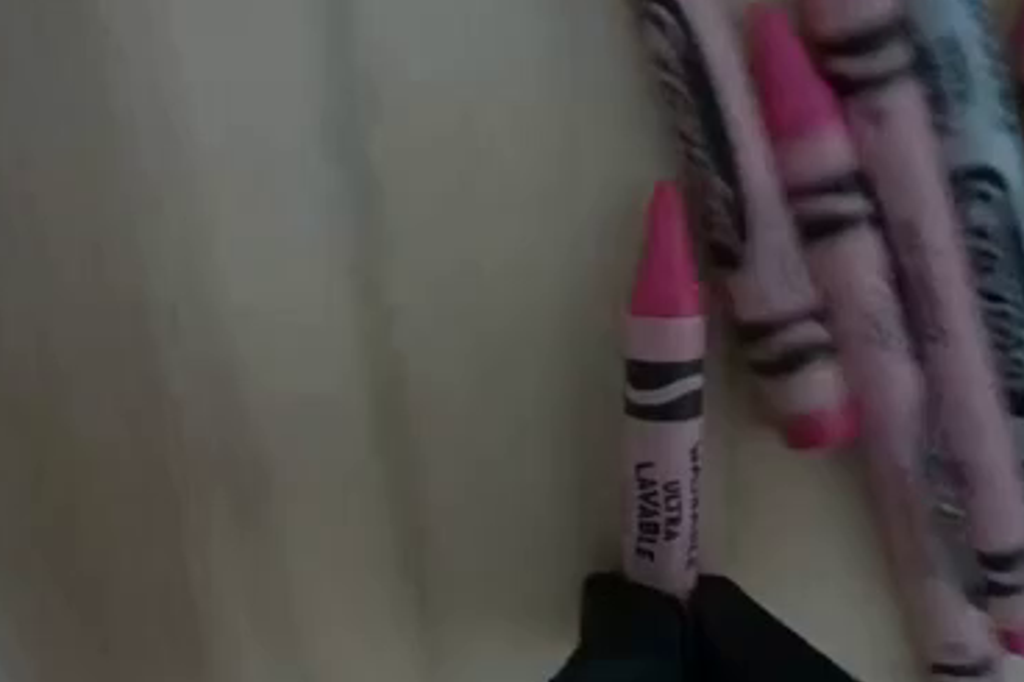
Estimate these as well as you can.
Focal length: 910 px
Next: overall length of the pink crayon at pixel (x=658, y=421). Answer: 1.6 inches.
